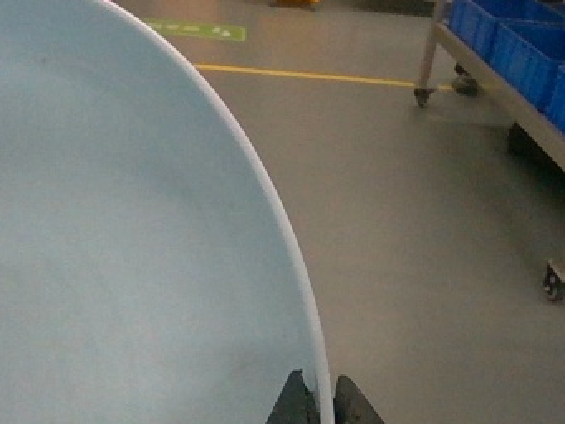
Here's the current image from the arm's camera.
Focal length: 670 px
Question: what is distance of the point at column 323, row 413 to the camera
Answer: 8.5 cm

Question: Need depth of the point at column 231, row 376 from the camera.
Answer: 10.8 cm

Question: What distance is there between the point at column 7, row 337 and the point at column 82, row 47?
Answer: 5.9 cm

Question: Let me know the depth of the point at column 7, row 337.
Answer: 12.9 cm

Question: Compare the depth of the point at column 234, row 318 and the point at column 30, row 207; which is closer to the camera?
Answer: The point at column 234, row 318

